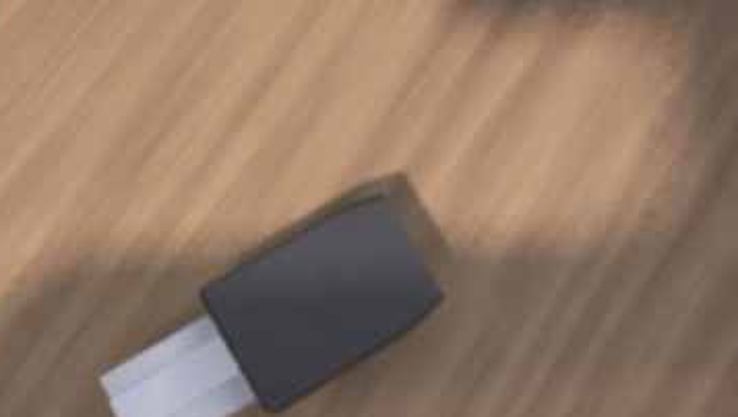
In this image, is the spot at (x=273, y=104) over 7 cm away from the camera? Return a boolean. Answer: True
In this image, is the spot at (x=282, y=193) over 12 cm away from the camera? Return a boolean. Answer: True
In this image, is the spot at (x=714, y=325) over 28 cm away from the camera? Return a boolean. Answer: False
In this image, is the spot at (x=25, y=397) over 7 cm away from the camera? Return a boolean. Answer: True
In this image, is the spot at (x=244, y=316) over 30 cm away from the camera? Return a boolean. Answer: False
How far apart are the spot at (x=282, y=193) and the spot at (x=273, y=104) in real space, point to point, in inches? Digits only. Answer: 0.5
